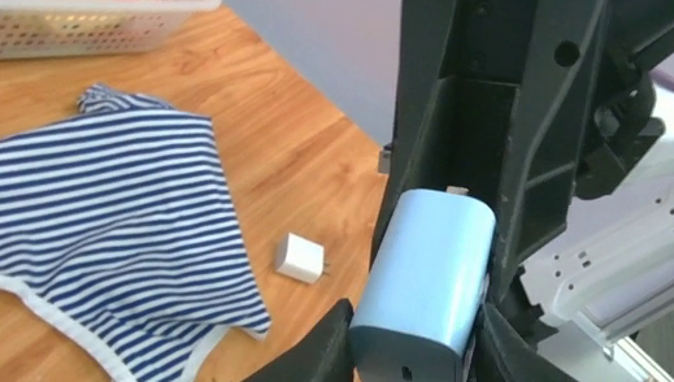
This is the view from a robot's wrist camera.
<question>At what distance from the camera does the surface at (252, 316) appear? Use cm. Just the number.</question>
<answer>52.0</answer>
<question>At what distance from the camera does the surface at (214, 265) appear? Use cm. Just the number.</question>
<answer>53.8</answer>
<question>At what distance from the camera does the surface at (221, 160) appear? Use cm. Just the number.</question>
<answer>65.3</answer>
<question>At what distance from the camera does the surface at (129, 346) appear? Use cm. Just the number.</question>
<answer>45.1</answer>
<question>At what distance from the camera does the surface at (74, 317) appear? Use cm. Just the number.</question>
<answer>45.2</answer>
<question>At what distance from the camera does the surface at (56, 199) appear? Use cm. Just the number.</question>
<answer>49.9</answer>
